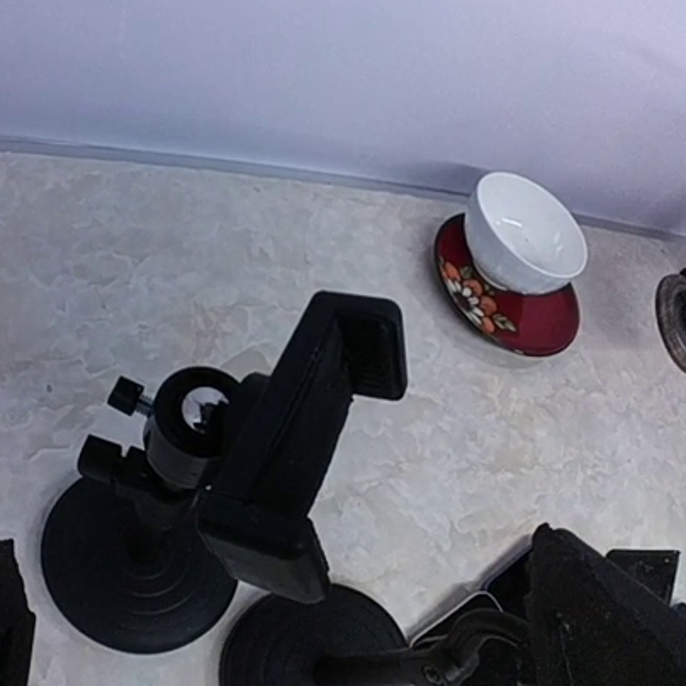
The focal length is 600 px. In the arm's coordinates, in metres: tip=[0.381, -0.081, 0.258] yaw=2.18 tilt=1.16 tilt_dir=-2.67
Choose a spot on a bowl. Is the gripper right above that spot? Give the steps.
Bowl: at (515, 262)
Where the gripper would land: (149, 653)
Gap right in the picture ≈ 0.255 m
Gap up in the picture ≈ 0.273 m
Picture right, in the arm's axes = (cos(yaw), sin(yaw)) = (cos(2.18), sin(2.18)) = (-0.572, 0.820)
Picture up, in the arm's axes = (-sin(yaw), cos(yaw)) = (-0.820, -0.572)
Move = gap right * picture right + gap up * picture up = 0.255 * (-0.572, 0.820) + 0.273 * (-0.820, -0.572) = (-0.370, 0.053) m
New position = tip + move = (0.381, -0.081) + (-0.370, 0.053) = (0.011, -0.028) m
Length of the move = sqrt((-0.370)^2 + 0.053^2) = 0.374 m
Lined up (within 0.02 m)? 0.374 >= 0.02, so no
